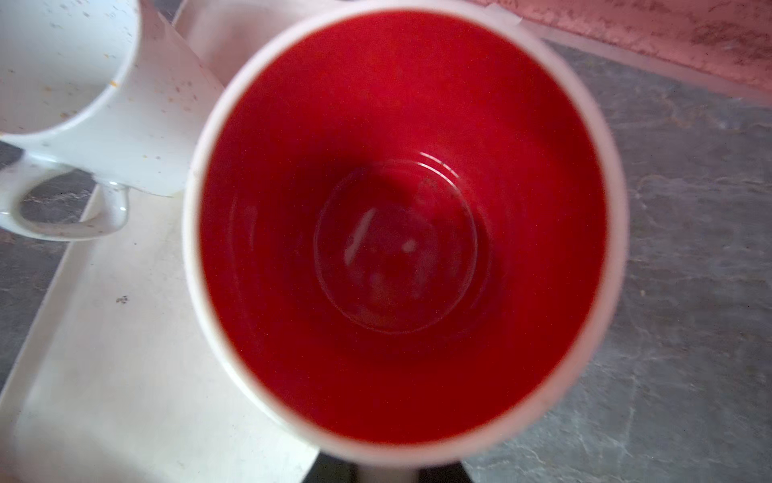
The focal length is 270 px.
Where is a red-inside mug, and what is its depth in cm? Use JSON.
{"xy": [405, 227], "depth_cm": 13.0}
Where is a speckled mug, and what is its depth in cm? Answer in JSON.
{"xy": [111, 93], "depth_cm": 11.2}
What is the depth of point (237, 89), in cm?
5.5
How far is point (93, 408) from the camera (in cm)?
17.9
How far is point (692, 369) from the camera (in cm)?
16.6
